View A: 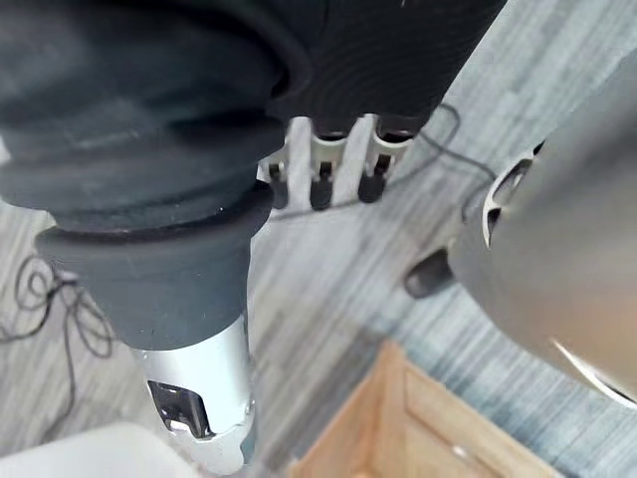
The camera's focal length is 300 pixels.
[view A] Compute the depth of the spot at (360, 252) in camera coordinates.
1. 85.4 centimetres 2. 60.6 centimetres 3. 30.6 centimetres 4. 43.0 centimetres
2. 60.6 centimetres
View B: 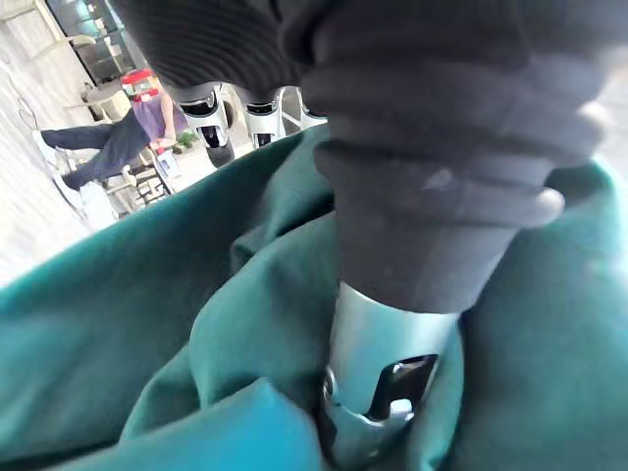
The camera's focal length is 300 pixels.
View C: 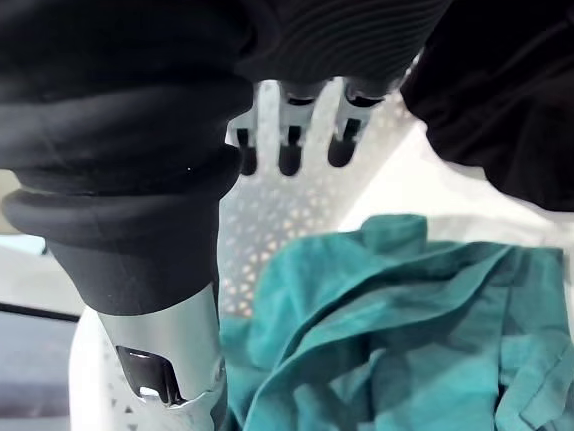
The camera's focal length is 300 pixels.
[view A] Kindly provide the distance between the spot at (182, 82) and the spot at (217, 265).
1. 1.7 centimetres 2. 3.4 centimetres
2. 3.4 centimetres
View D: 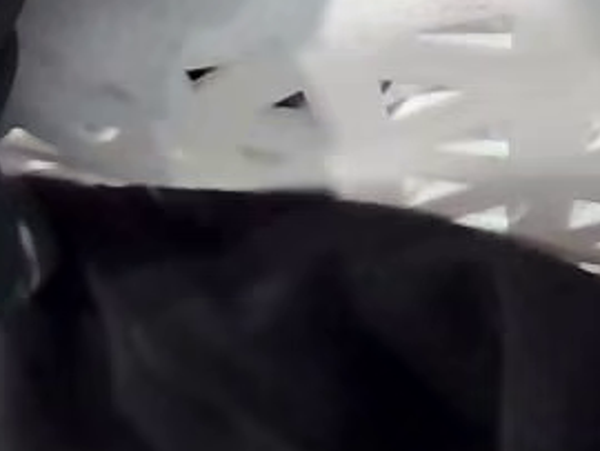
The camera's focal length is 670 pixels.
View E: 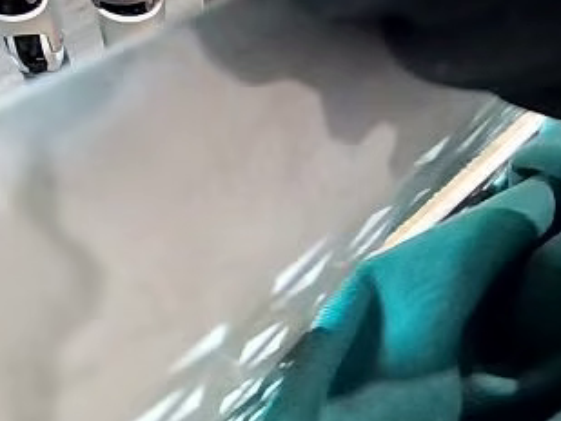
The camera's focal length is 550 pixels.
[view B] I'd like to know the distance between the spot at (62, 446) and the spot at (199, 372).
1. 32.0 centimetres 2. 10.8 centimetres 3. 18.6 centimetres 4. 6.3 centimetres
4. 6.3 centimetres
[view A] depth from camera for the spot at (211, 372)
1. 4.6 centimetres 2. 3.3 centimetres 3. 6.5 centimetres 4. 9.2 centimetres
4. 9.2 centimetres
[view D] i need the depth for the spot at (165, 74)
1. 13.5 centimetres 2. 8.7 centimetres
2. 8.7 centimetres
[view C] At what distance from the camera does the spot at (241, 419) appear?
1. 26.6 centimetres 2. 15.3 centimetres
2. 15.3 centimetres
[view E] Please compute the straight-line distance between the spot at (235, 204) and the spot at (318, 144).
1.5 centimetres
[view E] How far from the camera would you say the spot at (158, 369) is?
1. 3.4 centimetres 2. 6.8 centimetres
2. 6.8 centimetres
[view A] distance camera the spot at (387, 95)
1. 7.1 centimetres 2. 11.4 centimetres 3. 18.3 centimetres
1. 7.1 centimetres
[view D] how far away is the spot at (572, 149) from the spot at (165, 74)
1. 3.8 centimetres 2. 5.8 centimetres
2. 5.8 centimetres
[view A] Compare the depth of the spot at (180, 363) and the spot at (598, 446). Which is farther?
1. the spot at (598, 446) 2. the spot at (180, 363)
1. the spot at (598, 446)
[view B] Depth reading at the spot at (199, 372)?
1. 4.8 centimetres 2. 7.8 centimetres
2. 7.8 centimetres
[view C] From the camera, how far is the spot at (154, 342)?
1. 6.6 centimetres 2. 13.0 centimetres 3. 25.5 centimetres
1. 6.6 centimetres
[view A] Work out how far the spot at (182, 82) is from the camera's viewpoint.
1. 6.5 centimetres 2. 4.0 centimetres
2. 4.0 centimetres
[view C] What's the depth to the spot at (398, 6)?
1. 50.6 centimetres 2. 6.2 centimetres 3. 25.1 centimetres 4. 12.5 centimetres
2. 6.2 centimetres
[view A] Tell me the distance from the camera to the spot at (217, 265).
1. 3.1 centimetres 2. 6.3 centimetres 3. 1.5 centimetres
2. 6.3 centimetres
